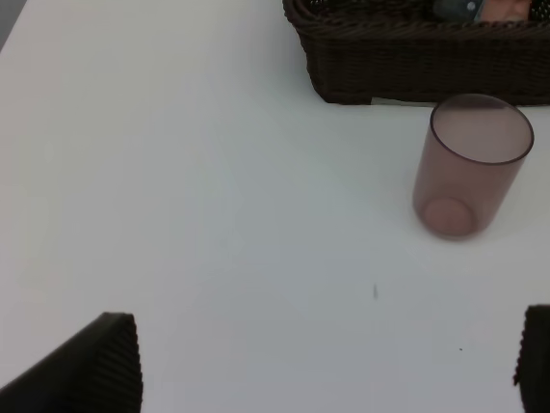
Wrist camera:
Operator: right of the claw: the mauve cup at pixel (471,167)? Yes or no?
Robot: Yes.
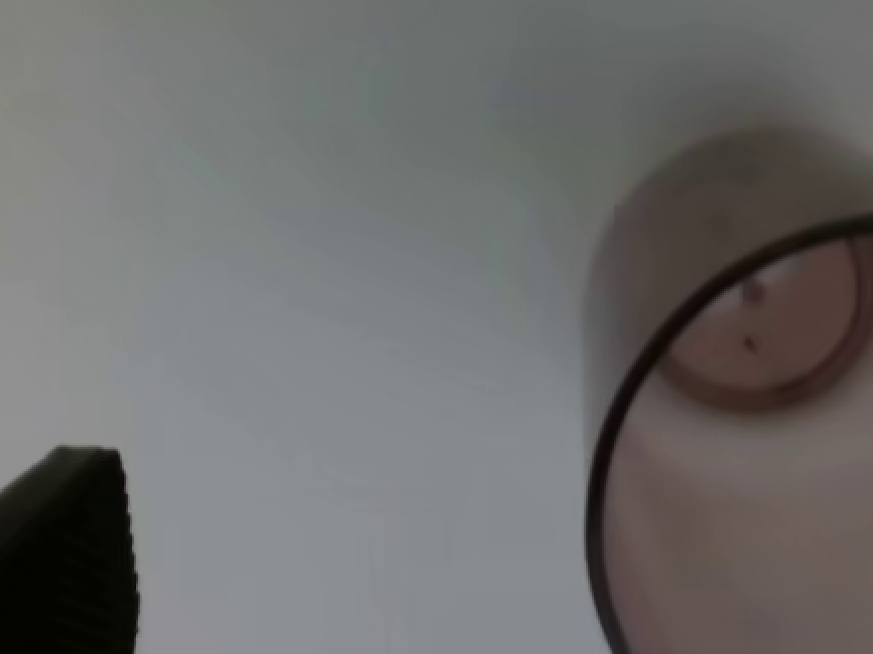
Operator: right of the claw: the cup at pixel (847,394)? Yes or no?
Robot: Yes.
